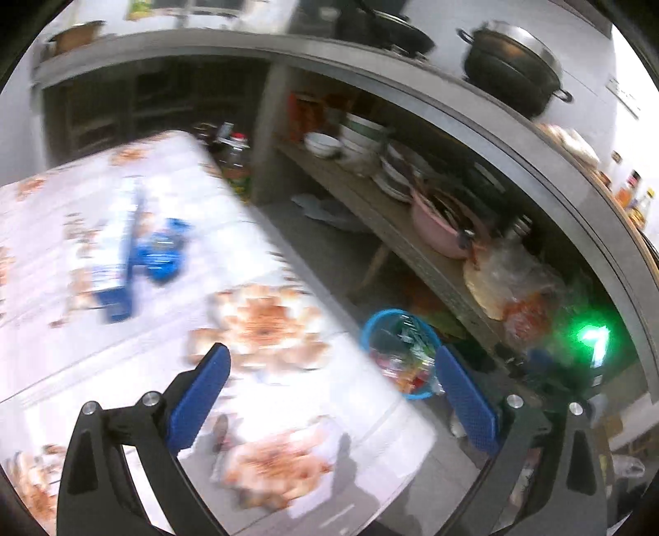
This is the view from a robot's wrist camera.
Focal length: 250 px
closer: the flowered table @ (268,322) or the spot at (286,178): the flowered table @ (268,322)
the spot at (417,257) ↔ the flowered table @ (268,322) distance: 0.491 m
farther of the spot at (327,259) and the spot at (175,288): the spot at (327,259)
true distance the spot at (327,259) to the spot at (175,288): 0.810 m
nearer the camera, the spot at (481,441) or the spot at (444,317): the spot at (481,441)
the spot at (417,257) depth from viewpoint: 0.626 m
